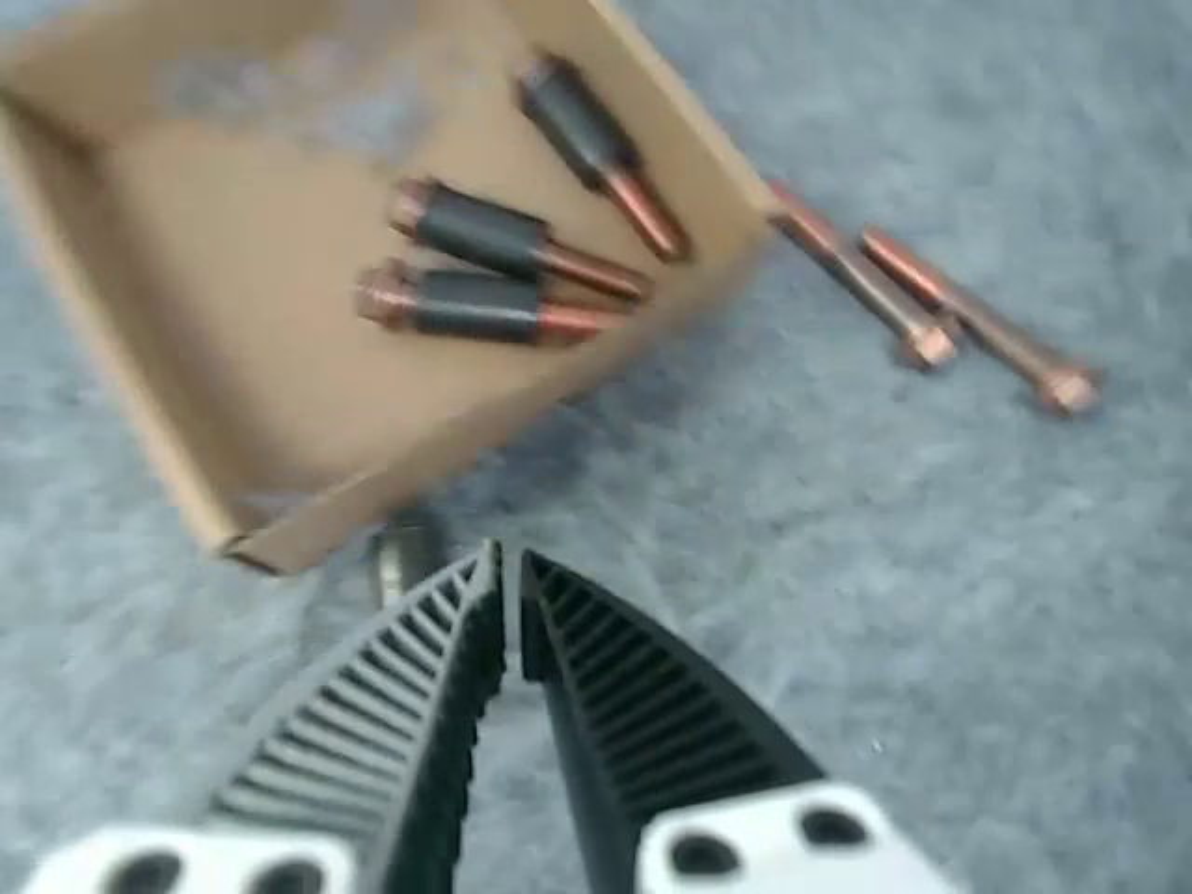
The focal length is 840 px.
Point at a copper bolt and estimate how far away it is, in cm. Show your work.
Pixel: (1066, 382)
Edges: (874, 262), (1096, 403)
Size in the image = sqrt((1096 - 874)^2 + (403 - 262)^2) = 263 px
Actual size ≈ 6.0 cm
Depth = focal length * actual size / size in the image = 840 * 6.0 / 263 = 19.2 cm
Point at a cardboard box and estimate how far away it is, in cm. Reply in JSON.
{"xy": [205, 246], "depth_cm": 20.9}
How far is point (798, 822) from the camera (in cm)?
7.3
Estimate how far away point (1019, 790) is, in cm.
19.4
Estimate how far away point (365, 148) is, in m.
0.215
